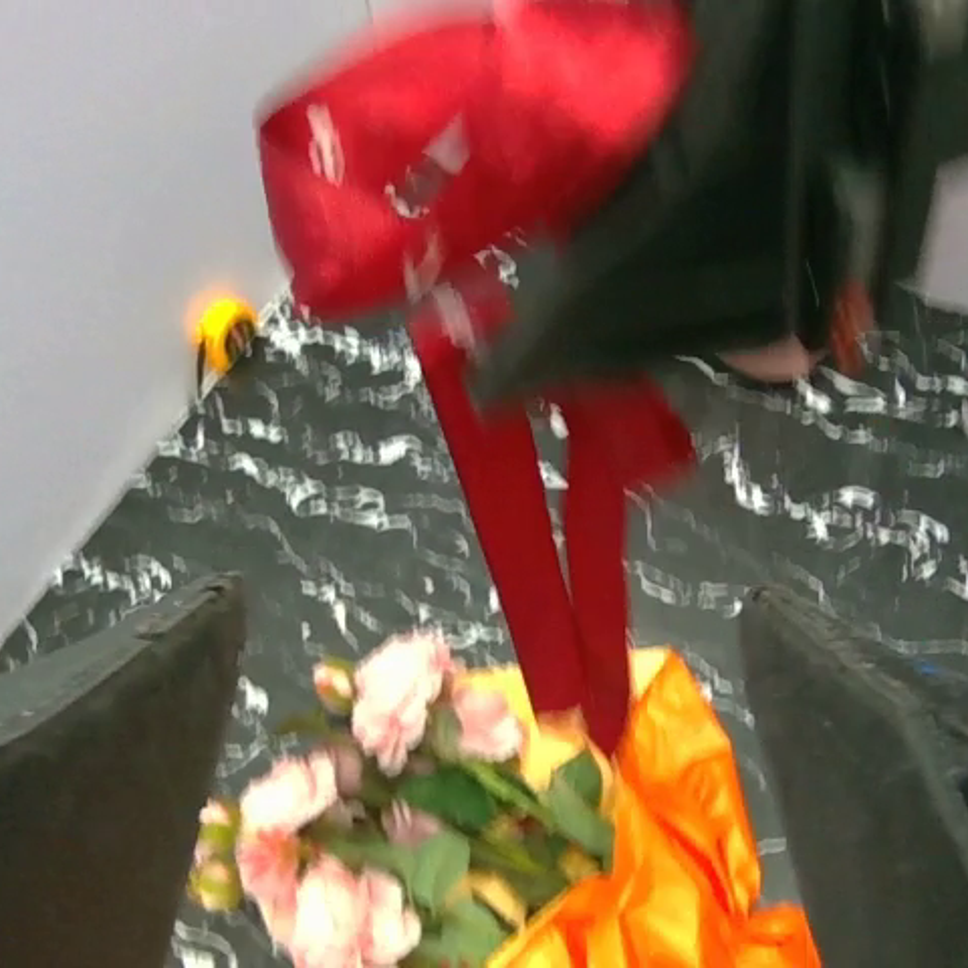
Input: Is it the green leaf near (444, 791) or the dark red ribbon near (533, 111) that's farther from the camera? Return JSON.
Output: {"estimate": "green leaf"}
Input: How far apart, point to point, are the green leaf near (444, 791) and the dusty-pink rose near (289, 795), in millimetres? Return JSON.
Output: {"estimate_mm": 93}
Input: The dark red ribbon near (533, 111) to the orange wrapping paper near (658, 916), how far, in millimetres? Return JSON.
Output: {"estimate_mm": 385}
Input: need width of the dusty-pink rose near (289, 795)
Give it in millimetres. Return JSON.
Output: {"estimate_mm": 48}
